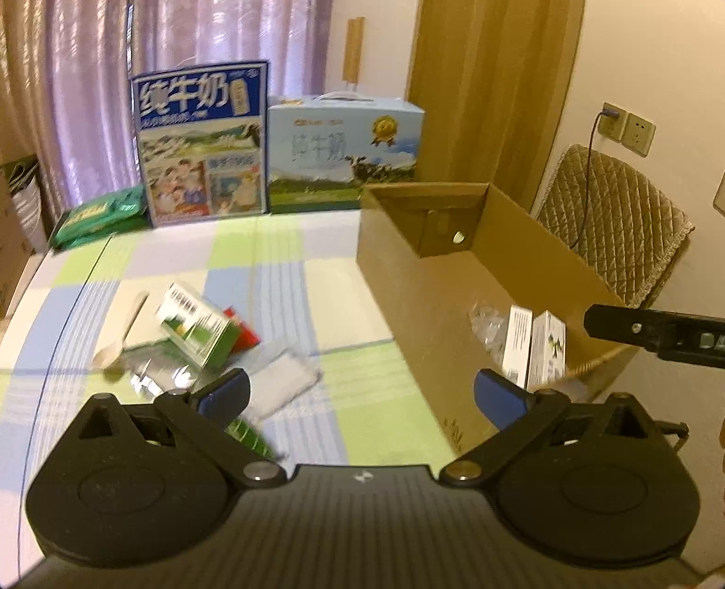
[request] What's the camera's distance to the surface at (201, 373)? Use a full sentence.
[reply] From the lens, the surface at (201, 373) is about 30.4 cm away.
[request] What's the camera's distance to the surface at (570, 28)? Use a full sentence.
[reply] From the lens, the surface at (570, 28) is about 59.7 cm away.
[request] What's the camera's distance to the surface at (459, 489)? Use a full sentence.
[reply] From the lens, the surface at (459, 489) is about 5.7 cm away.
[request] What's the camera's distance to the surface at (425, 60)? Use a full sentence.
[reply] From the lens, the surface at (425, 60) is about 60.8 cm away.
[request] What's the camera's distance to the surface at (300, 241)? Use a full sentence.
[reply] From the lens, the surface at (300, 241) is about 55.3 cm away.
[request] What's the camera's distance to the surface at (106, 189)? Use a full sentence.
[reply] From the lens, the surface at (106, 189) is about 123.1 cm away.
